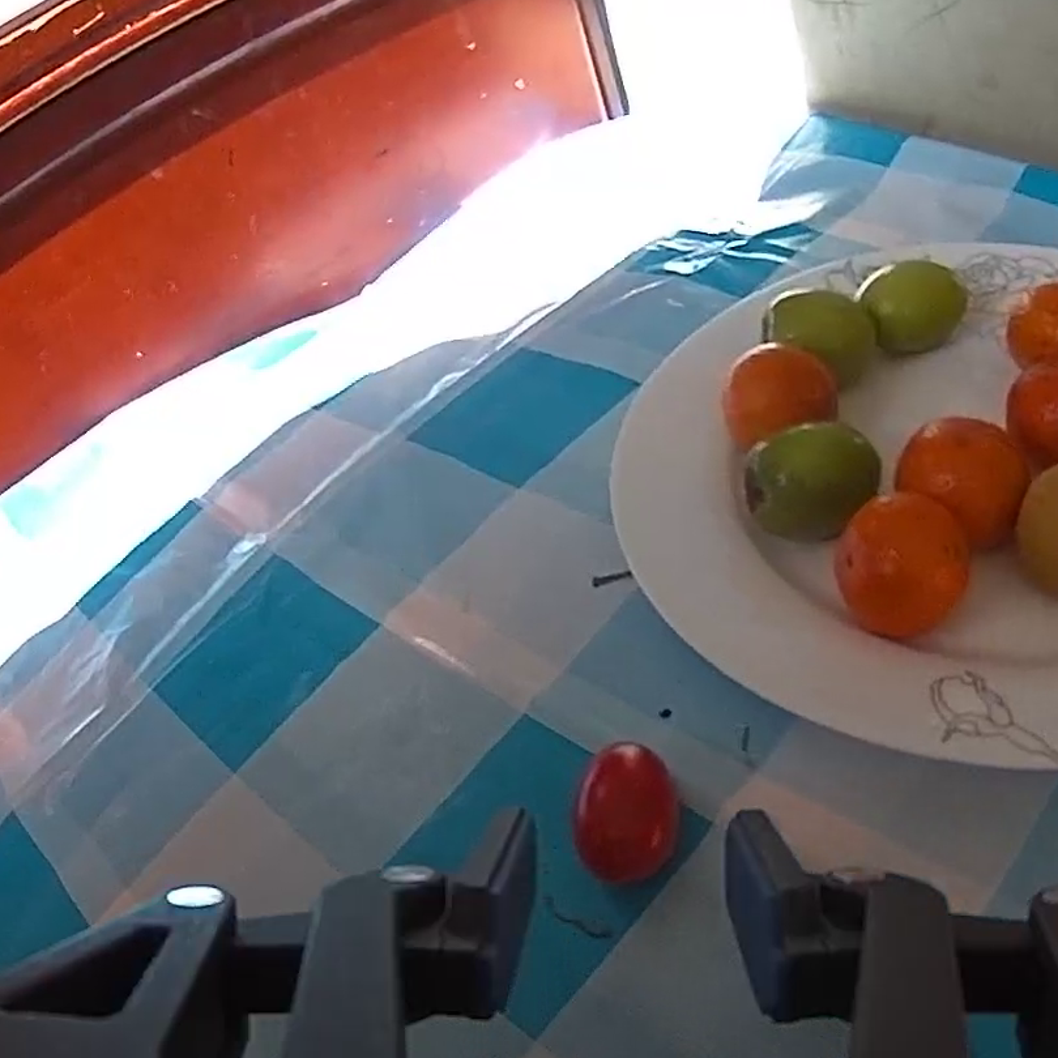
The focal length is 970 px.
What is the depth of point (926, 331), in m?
0.270
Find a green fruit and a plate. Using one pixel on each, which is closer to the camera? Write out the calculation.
Green fruit: at (813, 476), depth ≈ 22.0 cm
Plate: at (1023, 682), depth ≈ 18.7 cm
Comparison: 18.7 < 22.0
Answer: plate
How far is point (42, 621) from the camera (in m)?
0.306
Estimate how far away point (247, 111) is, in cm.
34.0
